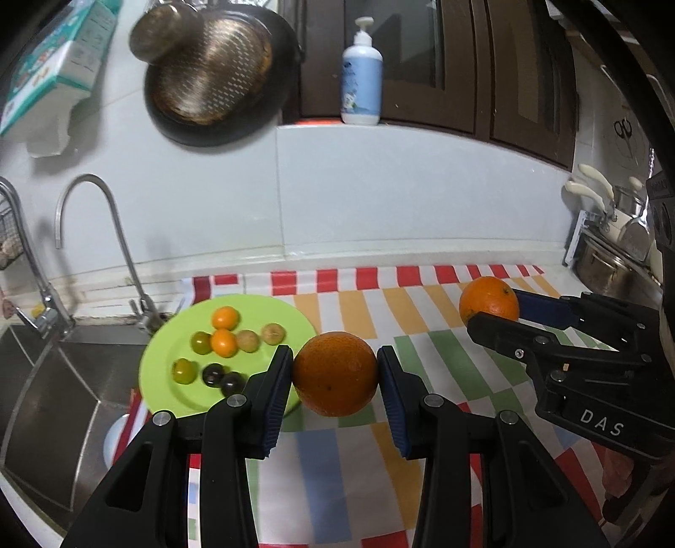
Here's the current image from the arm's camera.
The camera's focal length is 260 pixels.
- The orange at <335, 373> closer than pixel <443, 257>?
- Yes
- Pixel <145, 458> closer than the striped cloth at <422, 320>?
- Yes
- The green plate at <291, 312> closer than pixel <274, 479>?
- No
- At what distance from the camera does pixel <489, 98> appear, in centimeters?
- 34.6 cm from the camera.
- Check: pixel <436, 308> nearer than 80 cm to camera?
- Yes
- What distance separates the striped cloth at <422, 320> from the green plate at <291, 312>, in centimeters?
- That's roughly 17.8 cm.
